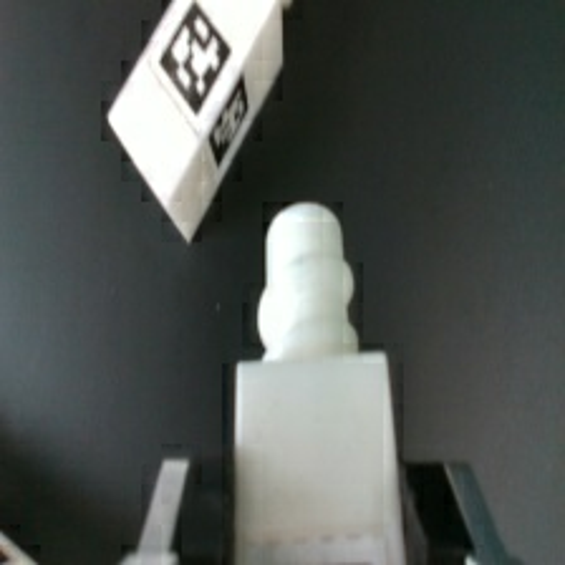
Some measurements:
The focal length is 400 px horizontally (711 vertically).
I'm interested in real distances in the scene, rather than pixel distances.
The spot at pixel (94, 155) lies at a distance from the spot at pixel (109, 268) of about 29 mm.
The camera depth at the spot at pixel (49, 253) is 169 mm.
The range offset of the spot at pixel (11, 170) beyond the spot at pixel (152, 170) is 32 mm.
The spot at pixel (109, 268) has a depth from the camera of 168 mm.
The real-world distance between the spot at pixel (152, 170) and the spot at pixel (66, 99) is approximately 64 mm.
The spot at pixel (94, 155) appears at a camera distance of 173 mm.
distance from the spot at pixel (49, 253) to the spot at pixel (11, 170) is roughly 28 mm
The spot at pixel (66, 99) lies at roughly 176 mm from the camera.
